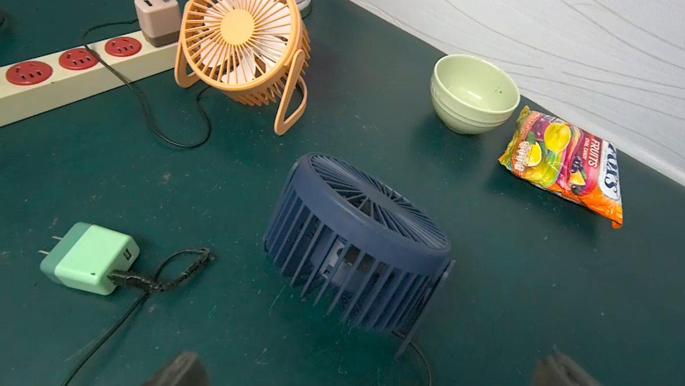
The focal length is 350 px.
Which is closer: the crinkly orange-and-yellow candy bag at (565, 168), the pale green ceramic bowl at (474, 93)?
the crinkly orange-and-yellow candy bag

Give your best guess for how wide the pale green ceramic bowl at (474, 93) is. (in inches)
roughly 4.9 in

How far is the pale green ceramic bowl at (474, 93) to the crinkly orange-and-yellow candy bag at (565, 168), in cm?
roughly 15.6 cm

